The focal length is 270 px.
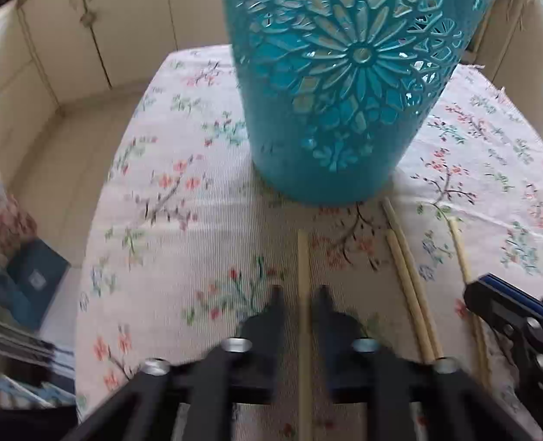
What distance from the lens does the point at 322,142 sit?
4.53 inches

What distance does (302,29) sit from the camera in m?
0.071

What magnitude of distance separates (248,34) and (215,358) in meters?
0.113

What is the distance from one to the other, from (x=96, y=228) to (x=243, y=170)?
10.8 centimetres

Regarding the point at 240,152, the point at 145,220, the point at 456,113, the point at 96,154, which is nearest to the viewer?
the point at 145,220

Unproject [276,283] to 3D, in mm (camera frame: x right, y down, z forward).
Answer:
(2, 32, 134)

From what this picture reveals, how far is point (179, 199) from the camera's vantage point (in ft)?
0.534

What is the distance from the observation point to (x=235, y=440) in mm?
90

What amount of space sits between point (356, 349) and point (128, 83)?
4.300ft

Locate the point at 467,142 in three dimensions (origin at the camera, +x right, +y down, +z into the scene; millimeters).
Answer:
(184, -77, 196)

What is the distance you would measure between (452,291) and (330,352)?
10.3 centimetres

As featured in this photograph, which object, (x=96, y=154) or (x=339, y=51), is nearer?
(x=339, y=51)

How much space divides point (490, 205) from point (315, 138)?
0.158 m

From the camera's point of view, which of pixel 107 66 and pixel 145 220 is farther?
pixel 107 66

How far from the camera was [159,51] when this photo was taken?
0.868 meters

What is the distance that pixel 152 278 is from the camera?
0.441ft

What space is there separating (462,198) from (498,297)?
9.2 centimetres

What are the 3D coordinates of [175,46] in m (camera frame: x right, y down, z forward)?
(-0.403, -0.696, 0.857)

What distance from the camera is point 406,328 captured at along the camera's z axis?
0.117m

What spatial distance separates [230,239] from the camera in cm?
14.8

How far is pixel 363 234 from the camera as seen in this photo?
14.9 centimetres

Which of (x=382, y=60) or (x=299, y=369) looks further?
(x=299, y=369)

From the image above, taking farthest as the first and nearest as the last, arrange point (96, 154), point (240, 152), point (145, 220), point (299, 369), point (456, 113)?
point (96, 154) > point (456, 113) > point (240, 152) > point (145, 220) > point (299, 369)
